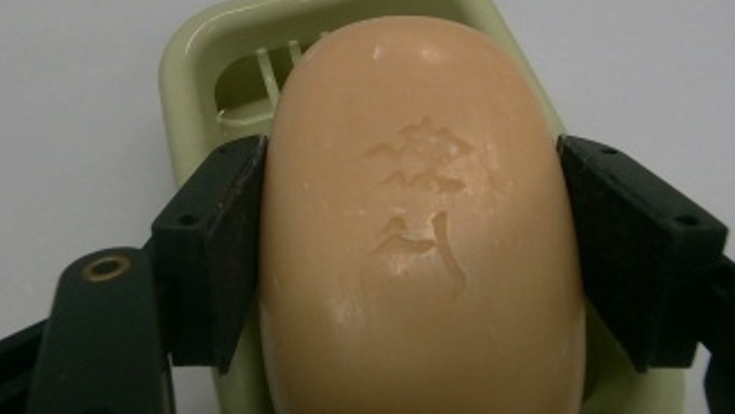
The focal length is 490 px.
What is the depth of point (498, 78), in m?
0.09
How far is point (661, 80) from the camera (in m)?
0.15
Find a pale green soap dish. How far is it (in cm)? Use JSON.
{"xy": [238, 46], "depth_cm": 12.6}
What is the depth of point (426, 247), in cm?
7.1
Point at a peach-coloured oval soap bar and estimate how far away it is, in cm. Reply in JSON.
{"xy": [421, 292], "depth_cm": 6.9}
